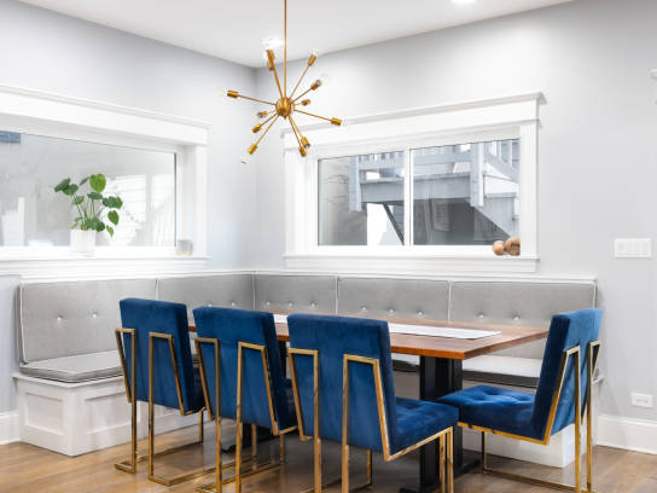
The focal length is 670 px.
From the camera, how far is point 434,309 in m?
4.16

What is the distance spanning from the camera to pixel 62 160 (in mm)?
4150

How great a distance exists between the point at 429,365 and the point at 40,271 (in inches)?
91.5

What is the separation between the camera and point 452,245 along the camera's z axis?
14.6 feet

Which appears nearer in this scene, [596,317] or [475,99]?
[596,317]

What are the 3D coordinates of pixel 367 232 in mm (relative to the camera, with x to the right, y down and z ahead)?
(285, -101, 4874)

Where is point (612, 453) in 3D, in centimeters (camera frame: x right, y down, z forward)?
(149, 109, 354)

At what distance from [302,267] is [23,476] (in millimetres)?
2441

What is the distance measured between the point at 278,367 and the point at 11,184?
7.41 ft

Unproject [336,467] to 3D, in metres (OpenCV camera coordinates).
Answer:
(0.04, 1.07, 3.25)

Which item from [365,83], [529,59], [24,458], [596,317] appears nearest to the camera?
[596,317]

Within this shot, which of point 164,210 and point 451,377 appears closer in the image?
point 451,377

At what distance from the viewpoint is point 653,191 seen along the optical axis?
358cm

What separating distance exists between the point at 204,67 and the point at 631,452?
373 centimetres

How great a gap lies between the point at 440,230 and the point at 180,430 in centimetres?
210

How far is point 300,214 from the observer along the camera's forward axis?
5100mm

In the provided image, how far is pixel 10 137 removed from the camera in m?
3.91

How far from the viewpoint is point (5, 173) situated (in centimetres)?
390

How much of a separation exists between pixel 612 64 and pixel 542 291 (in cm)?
131

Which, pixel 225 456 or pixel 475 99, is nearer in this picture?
pixel 225 456

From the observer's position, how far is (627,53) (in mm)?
3658

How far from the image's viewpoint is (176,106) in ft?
15.4

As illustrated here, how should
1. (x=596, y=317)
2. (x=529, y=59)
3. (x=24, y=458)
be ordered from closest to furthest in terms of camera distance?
1. (x=596, y=317)
2. (x=24, y=458)
3. (x=529, y=59)
